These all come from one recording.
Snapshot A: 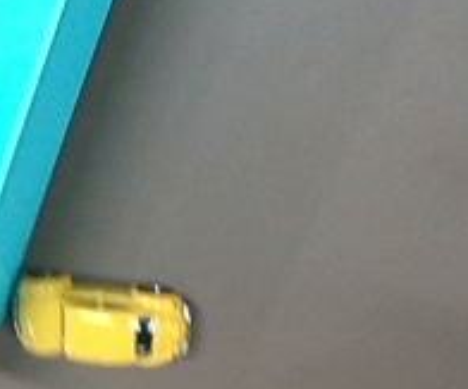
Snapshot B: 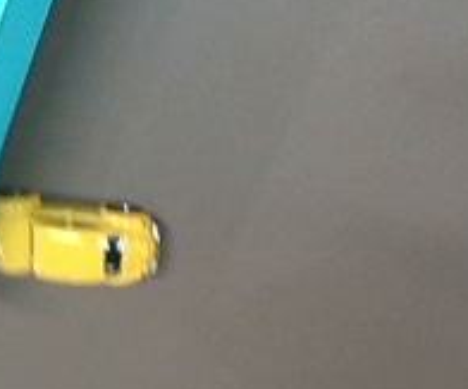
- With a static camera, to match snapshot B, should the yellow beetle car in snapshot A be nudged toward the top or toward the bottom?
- toward the top
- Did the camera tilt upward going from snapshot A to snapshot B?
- no
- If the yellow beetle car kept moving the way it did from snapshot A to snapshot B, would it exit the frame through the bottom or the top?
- the top
